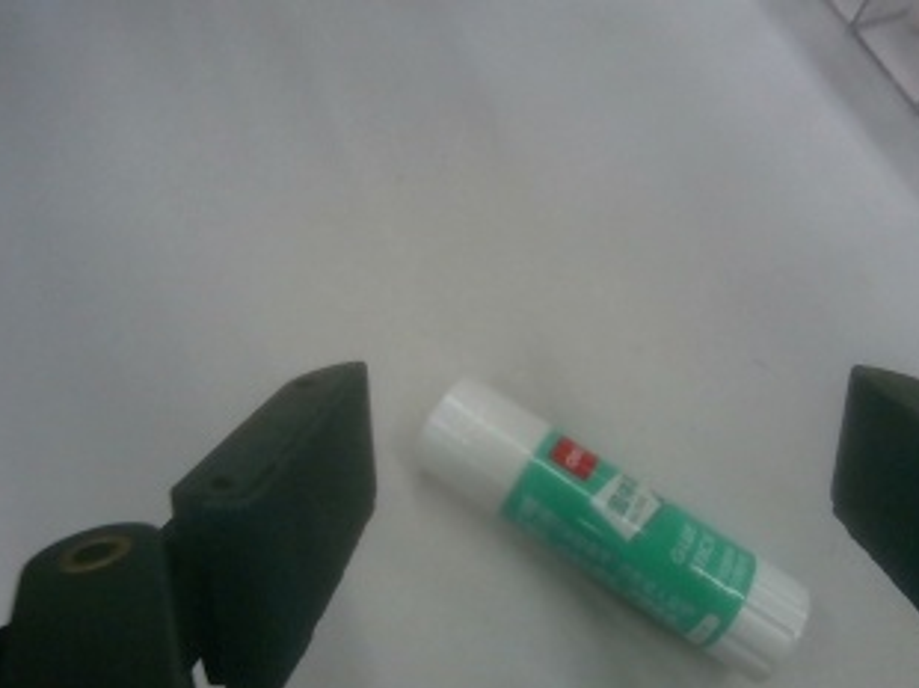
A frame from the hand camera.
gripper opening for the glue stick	24 millimeters
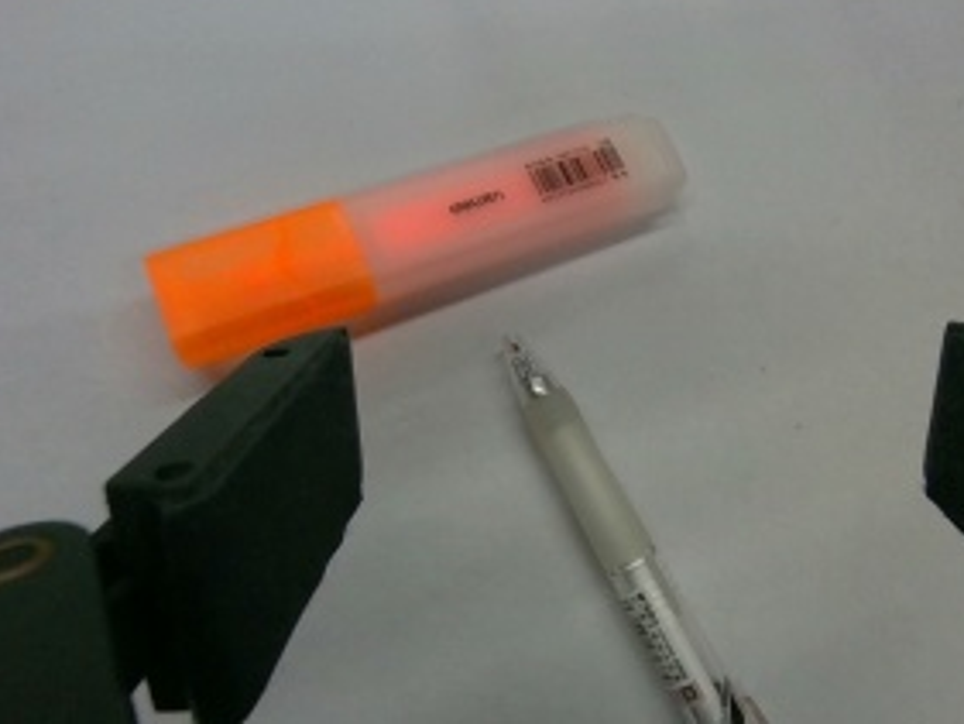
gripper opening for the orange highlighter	30 millimeters
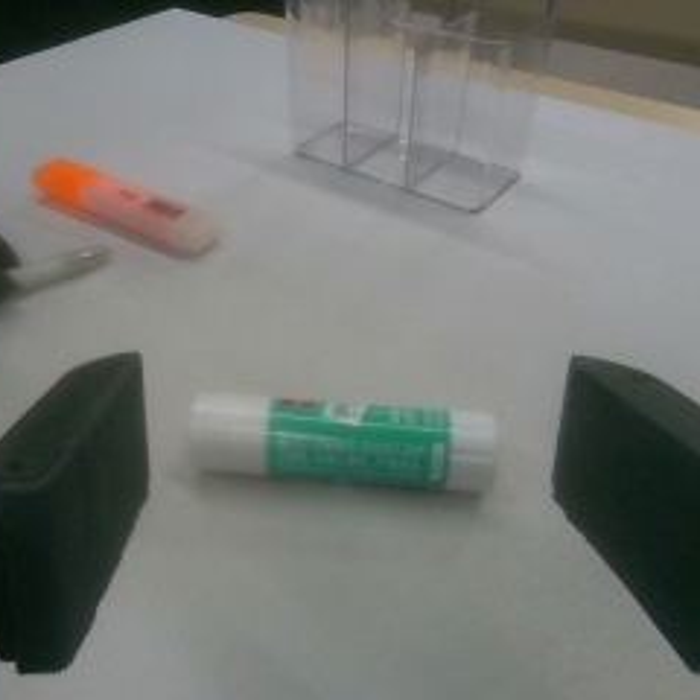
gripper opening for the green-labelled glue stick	24 millimeters
